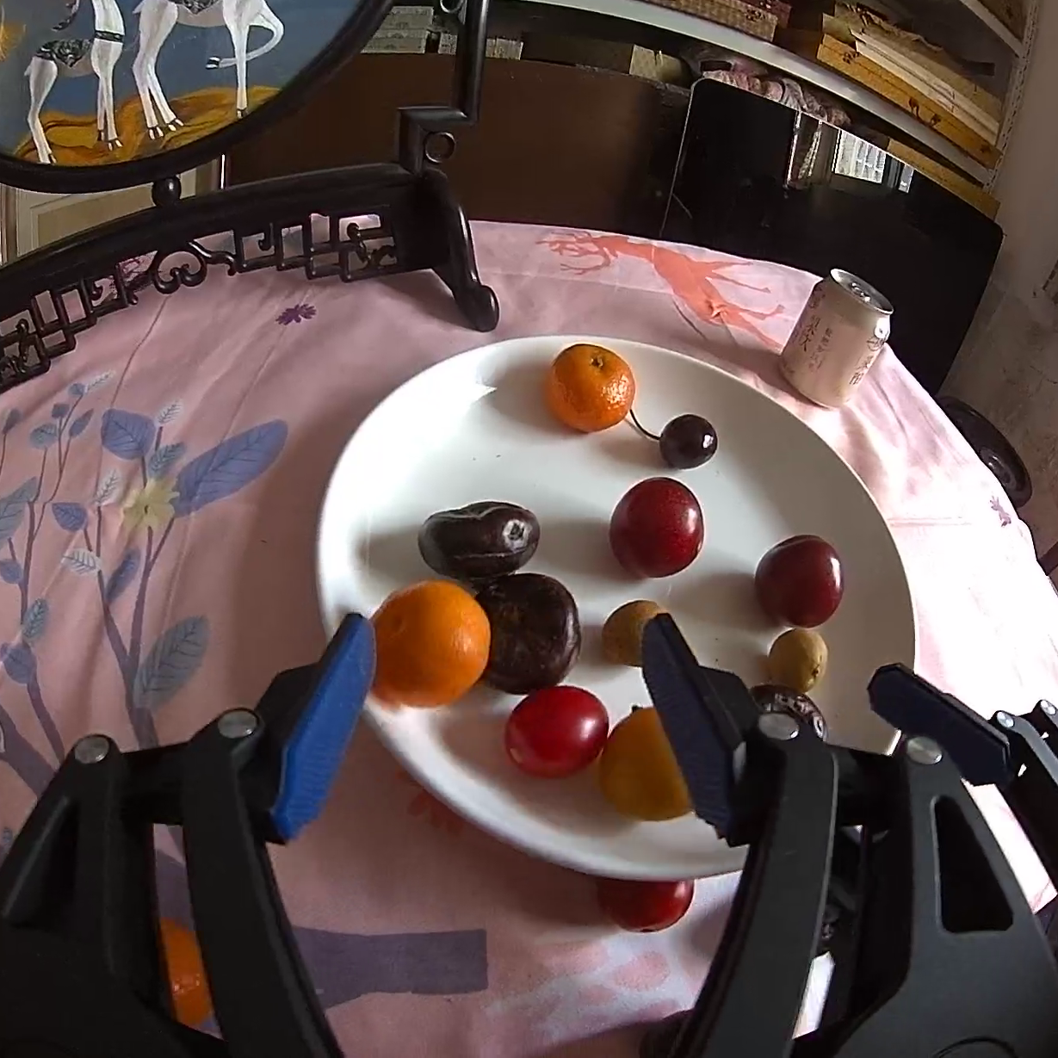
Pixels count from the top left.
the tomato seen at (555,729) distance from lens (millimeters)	141
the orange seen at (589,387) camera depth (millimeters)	247
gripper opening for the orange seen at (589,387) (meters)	0.044
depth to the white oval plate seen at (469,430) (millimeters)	250
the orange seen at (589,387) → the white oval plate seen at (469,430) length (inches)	2.4
